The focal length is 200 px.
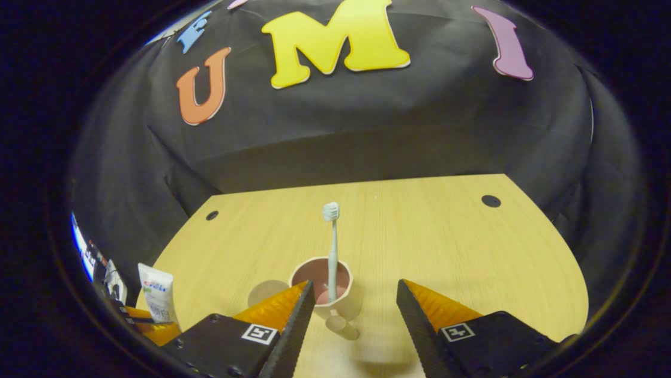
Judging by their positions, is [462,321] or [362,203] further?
[362,203]

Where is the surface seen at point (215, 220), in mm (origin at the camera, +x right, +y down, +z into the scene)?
(-397, 106, 541)

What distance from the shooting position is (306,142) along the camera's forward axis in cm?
51.5

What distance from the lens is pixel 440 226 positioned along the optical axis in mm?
336

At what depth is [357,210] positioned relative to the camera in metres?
0.45

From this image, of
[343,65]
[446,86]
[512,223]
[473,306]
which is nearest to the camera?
[473,306]

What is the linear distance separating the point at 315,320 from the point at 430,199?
1.241ft

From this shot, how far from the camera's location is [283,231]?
42.6 centimetres

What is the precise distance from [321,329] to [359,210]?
300mm

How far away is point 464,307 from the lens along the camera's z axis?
0.244 feet

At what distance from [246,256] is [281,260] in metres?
0.10

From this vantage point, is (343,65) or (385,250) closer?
(385,250)

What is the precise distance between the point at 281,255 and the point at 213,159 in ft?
1.69

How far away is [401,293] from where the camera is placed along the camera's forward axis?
12.7cm

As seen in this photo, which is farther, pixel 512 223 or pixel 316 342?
pixel 512 223

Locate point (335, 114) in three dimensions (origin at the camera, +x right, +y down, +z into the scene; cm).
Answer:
(-0.3, -21.3, 45.7)

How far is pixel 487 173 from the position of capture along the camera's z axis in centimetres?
45.2

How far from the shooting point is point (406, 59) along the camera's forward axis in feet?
1.09

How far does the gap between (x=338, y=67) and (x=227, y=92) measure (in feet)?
1.20

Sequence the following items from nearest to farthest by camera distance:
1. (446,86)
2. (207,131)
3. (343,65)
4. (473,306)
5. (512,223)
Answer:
(473,306) < (512,223) < (446,86) < (343,65) < (207,131)

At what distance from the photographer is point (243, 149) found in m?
0.56

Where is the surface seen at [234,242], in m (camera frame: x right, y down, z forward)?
(-0.258, 0.145, 0.423)

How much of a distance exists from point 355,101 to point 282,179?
347 mm
